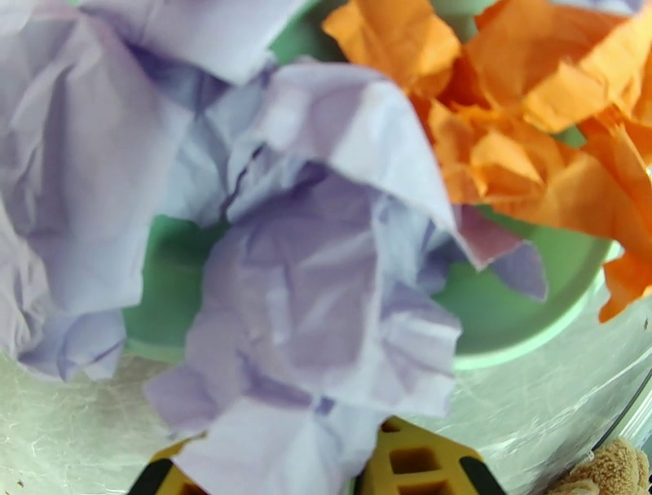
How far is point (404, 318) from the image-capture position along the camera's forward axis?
53mm

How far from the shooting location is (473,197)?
5.0 cm

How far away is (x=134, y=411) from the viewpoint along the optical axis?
110 mm

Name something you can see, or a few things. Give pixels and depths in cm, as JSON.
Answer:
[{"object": "wads", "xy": [326, 286], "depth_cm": 5.3}, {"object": "mint-green dustpan", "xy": [505, 309], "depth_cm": 6.7}]

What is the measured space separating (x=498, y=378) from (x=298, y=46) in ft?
0.43

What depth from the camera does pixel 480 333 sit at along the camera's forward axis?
64mm

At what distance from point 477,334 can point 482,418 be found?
0.09 meters

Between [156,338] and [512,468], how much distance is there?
19.0 cm

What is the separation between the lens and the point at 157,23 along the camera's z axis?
0.04 metres

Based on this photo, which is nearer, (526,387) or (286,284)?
(286,284)

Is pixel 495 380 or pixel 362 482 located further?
pixel 495 380

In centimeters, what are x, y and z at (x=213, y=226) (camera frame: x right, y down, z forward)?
(-2.8, -0.8, 8.9)

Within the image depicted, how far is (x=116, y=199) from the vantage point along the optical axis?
0.05m

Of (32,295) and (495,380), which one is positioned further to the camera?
(495,380)

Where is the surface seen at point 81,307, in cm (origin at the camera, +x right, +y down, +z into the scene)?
(-4.4, 1.0, 5.2)

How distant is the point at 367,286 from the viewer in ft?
0.17

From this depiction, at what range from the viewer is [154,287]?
81 mm

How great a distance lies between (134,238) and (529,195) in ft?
0.23
